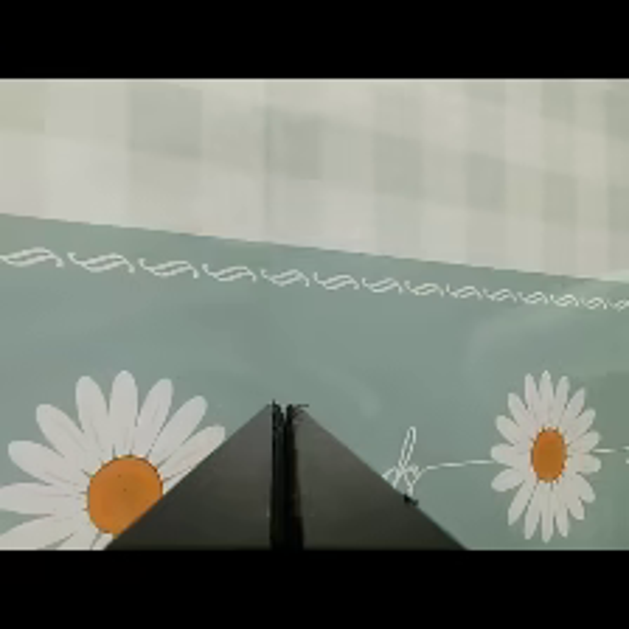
Operator: From this vantage point, how far off is the spot at (192,234)? In m, please.
Robot: 0.349 meters
Operator: Which is further off, the spot at (599,273) or the spot at (414,270)?
Robot: the spot at (599,273)
Operator: Along the optical axis, what's the offset from the spot at (136,124) to the spot at (568,523)? In m, please.
Robot: 0.153 meters
Operator: The spot at (363,402) is less than 0.6 meters from camera, true?
Robot: yes
